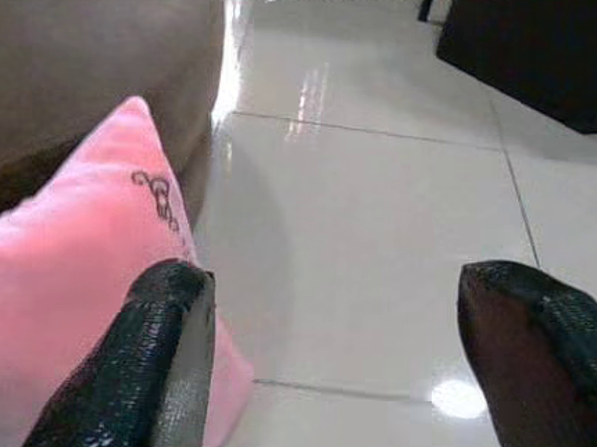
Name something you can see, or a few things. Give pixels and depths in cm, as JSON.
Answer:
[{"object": "pillow", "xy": [35, 300], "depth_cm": 37.3}]

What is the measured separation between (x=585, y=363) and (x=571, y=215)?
959 mm

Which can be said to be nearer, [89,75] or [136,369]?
[136,369]

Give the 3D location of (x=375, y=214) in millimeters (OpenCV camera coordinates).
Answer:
(122, -13, 896)

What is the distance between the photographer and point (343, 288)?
0.803m

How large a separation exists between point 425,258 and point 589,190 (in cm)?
35.6

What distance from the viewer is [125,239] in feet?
1.347

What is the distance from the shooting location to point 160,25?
52.7cm

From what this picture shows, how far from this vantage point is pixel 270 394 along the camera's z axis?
2.227ft

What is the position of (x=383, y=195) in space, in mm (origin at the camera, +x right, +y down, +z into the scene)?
(139, -45, 926)

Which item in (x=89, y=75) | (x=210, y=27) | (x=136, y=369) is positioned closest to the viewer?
(x=136, y=369)

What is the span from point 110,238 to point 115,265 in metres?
0.021

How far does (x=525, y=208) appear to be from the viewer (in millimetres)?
930

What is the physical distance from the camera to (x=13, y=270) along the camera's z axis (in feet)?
1.192

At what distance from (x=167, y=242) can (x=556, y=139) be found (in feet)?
2.880

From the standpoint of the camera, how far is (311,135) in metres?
1.008

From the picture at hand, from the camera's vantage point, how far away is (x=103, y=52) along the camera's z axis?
47.8 cm

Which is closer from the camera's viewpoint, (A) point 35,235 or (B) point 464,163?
(A) point 35,235
